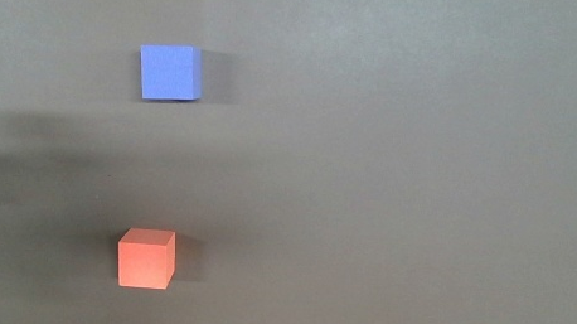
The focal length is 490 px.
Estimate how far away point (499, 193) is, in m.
0.633
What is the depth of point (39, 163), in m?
0.654
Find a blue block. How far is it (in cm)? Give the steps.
Position in the image: (171, 66)
Opposite edges: (171, 46), (171, 98)
Size in pixels = 98 - 46 = 52 px
Real size ≈ 5.9 cm
Distance from the camera = focal length · real size / size in pixels = 490 · 5.9 / 52 = 55.6 cm
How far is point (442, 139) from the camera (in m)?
0.619
